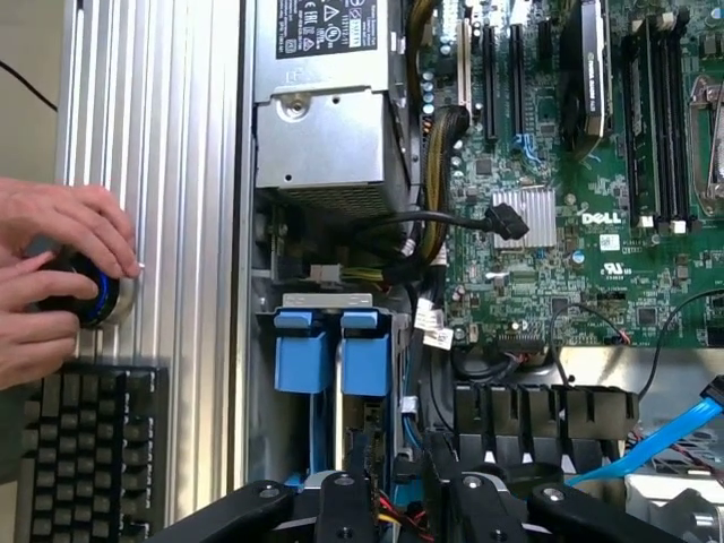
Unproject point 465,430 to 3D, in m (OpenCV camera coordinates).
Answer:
(0.061, 0.089, 0.258)

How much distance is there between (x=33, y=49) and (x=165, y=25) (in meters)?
0.19

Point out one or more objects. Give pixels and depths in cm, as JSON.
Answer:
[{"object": "round black knob", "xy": [110, 298], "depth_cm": 38.6}, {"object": "black keyboard", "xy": [85, 451], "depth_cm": 36.8}]

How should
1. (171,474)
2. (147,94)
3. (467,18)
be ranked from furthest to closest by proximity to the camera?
(147,94) → (171,474) → (467,18)

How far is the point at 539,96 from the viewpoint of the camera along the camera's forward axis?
0.34 m

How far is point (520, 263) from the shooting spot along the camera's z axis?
33.3 cm

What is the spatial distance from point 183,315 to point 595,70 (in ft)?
1.21

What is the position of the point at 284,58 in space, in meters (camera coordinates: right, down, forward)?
(-0.038, -0.107, 0.217)

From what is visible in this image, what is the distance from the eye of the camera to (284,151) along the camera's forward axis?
8.48 inches

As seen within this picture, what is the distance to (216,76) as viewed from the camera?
419mm

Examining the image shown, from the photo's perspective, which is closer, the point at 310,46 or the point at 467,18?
the point at 310,46

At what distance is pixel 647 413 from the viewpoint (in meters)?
0.32

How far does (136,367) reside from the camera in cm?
38.7

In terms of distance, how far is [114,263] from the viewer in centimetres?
38.2

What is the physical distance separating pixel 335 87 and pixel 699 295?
27.8 centimetres

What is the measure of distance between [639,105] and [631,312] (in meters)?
0.15

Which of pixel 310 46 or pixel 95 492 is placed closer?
pixel 310 46

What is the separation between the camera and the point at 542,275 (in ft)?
1.08
